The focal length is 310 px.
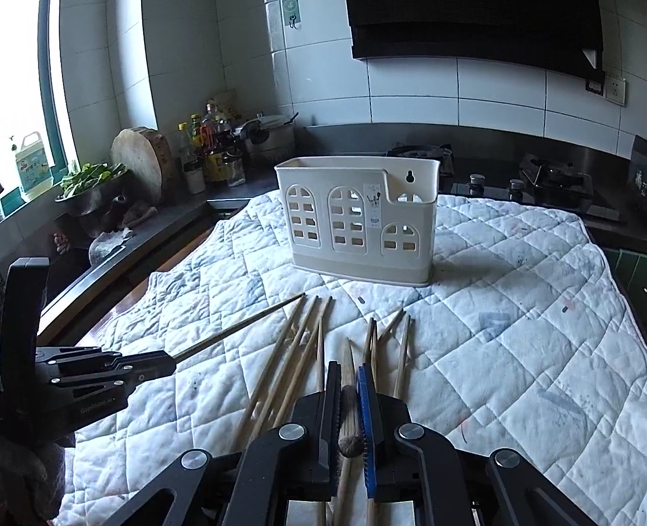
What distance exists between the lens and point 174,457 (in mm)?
204

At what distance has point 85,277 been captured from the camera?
592mm

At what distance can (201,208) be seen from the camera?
0.876 metres

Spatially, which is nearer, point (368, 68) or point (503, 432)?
point (503, 432)

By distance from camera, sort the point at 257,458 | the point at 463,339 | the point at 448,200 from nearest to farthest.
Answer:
the point at 257,458 < the point at 463,339 < the point at 448,200

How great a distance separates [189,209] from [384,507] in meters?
0.877

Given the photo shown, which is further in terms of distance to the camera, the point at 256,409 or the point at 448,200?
the point at 448,200

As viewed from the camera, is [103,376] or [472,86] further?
[472,86]

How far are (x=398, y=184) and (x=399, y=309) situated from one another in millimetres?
151

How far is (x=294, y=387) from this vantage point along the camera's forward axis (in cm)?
25.6

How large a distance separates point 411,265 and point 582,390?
0.773 ft

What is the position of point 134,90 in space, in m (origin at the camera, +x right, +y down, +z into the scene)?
(-0.718, -0.667, 0.891)

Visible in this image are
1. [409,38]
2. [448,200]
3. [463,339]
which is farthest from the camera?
[409,38]

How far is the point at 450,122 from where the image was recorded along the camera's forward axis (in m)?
0.983

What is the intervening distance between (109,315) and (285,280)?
1.015ft

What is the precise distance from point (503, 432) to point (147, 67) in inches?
51.35

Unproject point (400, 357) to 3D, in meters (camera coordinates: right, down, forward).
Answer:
(0.069, 0.086, 0.269)

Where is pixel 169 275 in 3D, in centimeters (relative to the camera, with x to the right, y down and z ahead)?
(-24.3, 1.6, 45.1)

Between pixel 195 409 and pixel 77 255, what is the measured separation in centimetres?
90.9

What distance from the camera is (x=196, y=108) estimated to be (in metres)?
1.084

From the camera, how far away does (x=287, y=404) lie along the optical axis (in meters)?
0.240

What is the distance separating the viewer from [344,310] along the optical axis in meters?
0.343

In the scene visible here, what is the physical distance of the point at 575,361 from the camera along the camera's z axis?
0.732 ft
